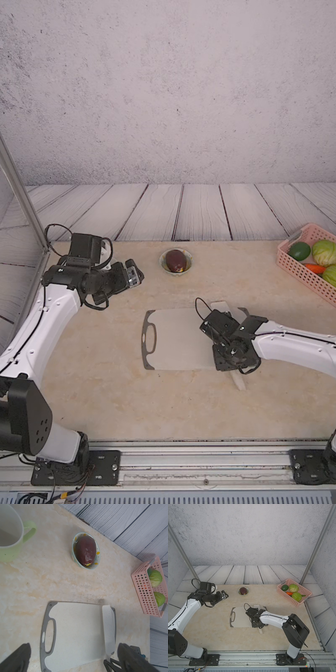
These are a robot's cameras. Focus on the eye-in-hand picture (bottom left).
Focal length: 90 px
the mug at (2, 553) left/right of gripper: Left
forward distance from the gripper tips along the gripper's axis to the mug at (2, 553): 127mm
